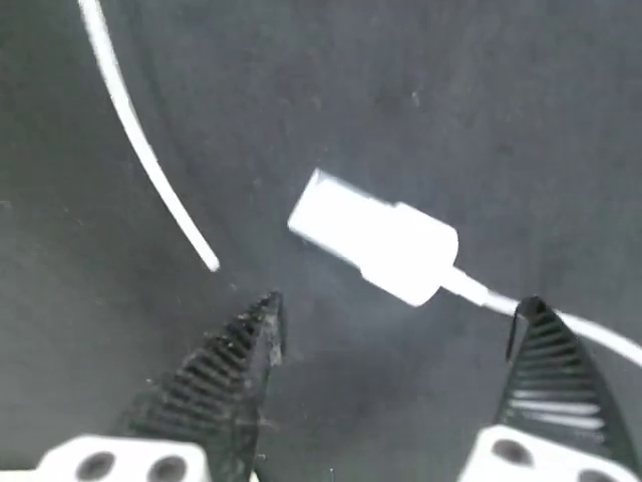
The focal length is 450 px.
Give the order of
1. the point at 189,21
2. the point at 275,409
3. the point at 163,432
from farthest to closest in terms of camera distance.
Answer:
1. the point at 275,409
2. the point at 189,21
3. the point at 163,432

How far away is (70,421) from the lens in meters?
0.179

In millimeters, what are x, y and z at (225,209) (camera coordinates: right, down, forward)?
(-27, -8, 136)

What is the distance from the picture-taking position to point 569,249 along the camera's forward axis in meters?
0.142

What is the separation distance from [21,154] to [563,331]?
0.145 metres

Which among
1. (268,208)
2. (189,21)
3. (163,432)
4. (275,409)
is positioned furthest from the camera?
(275,409)

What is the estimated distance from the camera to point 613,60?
115mm

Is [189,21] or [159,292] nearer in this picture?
[189,21]

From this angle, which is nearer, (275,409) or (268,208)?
(268,208)

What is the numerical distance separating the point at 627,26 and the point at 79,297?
175 mm

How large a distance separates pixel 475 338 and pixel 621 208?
0.061m

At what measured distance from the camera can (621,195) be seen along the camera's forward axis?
0.133 metres

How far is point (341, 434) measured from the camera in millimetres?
185

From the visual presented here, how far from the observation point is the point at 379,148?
0.415ft

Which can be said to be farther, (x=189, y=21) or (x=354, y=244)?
(x=354, y=244)

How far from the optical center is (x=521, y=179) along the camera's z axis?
0.131 metres

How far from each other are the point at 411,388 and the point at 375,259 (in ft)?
0.205

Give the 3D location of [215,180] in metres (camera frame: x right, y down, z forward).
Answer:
(-0.029, -0.016, 0.131)

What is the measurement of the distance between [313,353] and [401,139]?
0.273 feet

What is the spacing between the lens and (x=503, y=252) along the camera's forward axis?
0.469 feet

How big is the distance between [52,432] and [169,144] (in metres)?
0.135

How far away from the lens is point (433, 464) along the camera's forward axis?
193 mm

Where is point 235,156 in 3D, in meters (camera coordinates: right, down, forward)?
(-0.023, -0.022, 0.128)
